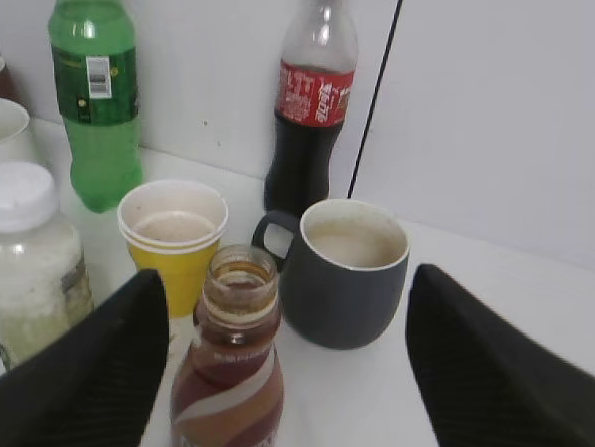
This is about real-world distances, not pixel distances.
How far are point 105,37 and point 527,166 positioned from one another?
0.356 m

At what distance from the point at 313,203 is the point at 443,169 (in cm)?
12.5

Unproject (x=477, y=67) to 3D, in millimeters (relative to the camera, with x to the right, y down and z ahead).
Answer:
(144, -125, 394)

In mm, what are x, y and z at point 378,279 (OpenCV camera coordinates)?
(52, 36, 316)

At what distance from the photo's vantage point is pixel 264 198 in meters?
0.464

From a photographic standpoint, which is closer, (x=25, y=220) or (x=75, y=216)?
(x=25, y=220)

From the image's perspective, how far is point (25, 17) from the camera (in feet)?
1.538

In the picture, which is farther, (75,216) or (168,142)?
(168,142)

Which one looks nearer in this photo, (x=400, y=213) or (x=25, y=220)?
(x=25, y=220)

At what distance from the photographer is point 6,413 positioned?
6.8 centimetres

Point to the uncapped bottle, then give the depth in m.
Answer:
[229,385], 0.209 m

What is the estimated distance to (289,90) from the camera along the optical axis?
37.8cm

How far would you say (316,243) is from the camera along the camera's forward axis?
369mm

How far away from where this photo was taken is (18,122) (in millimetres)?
397

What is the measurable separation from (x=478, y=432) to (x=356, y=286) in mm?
228

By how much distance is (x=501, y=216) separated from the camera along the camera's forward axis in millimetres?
466

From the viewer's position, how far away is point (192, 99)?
47.8 centimetres

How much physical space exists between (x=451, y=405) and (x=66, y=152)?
495mm
